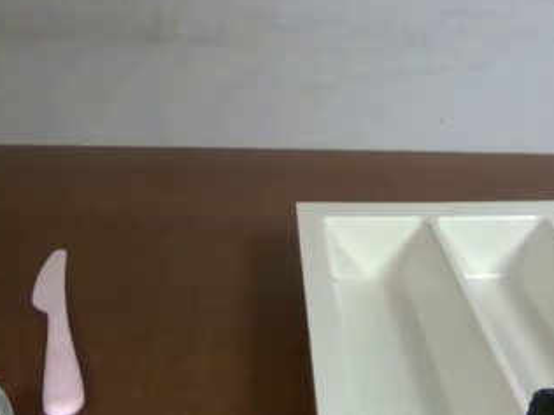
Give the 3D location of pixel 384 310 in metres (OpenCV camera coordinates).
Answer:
(0.074, 0.071, 0.392)

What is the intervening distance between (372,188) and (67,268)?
282mm

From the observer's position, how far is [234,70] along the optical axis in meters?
0.587

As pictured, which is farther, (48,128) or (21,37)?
(48,128)

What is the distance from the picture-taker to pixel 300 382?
0.326 metres

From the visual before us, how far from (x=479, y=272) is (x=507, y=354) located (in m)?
0.078

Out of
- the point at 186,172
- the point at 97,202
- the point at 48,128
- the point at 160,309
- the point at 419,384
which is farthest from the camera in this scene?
the point at 48,128

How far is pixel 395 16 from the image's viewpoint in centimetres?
55.9

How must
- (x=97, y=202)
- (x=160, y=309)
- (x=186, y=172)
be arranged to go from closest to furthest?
1. (x=160, y=309)
2. (x=97, y=202)
3. (x=186, y=172)

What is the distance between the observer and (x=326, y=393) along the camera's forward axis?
259mm

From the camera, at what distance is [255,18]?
1.848 ft

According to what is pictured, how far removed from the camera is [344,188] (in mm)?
542

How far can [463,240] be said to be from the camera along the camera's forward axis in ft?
1.332

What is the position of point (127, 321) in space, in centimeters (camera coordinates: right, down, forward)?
(-9.9, 7.6, 37.2)

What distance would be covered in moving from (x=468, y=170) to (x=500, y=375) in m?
0.312

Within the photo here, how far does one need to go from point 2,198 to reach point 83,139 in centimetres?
13.0

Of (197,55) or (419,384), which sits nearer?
(419,384)

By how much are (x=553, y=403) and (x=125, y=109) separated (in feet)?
1.887

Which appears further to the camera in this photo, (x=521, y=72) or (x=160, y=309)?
(x=521, y=72)

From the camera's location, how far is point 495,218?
398 mm

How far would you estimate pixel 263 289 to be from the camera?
1.323 ft

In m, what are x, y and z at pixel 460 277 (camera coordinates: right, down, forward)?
(0.115, 0.044, 0.361)

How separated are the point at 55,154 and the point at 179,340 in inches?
13.56
